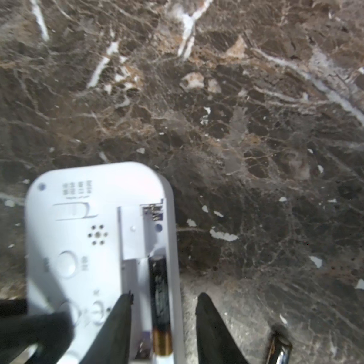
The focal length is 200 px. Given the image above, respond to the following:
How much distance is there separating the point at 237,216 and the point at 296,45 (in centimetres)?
11.5

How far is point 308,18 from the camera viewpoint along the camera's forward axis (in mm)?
150

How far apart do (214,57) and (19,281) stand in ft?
0.70

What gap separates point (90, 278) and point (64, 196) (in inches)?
1.57

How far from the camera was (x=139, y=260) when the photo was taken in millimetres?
98

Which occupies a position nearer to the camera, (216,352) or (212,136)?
(216,352)

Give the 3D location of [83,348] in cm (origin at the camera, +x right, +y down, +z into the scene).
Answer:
(-4.7, 7.4, 9.1)

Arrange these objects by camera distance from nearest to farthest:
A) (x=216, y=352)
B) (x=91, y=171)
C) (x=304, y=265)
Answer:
(x=216, y=352), (x=91, y=171), (x=304, y=265)

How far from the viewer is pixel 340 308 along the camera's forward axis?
0.13 m

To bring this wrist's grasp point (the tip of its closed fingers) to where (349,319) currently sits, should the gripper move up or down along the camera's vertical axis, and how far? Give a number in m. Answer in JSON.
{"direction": "down", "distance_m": 0.026}

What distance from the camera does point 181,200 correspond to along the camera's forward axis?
14.3cm

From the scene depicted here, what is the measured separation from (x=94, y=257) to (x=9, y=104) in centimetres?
14.7

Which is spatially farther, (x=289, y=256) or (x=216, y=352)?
(x=289, y=256)

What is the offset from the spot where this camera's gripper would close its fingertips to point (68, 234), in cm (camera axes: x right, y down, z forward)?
(-4.8, -2.8, 0.3)

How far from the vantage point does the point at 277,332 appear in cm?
13.4

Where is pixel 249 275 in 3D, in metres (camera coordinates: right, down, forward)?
(0.043, 0.057, 0.137)

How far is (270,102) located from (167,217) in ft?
0.34

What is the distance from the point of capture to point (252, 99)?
0.481 ft

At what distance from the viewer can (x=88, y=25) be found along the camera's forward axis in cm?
15.6

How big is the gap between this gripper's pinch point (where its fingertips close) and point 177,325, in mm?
23

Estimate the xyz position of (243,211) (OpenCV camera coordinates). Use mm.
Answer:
(40, 18, 141)

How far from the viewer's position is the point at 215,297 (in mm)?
137

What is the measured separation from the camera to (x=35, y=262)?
0.10m

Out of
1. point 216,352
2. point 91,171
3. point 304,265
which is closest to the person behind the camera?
point 216,352

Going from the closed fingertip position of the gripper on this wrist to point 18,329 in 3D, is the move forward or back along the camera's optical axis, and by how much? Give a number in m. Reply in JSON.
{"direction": "back", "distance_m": 0.022}

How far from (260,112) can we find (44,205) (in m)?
0.14
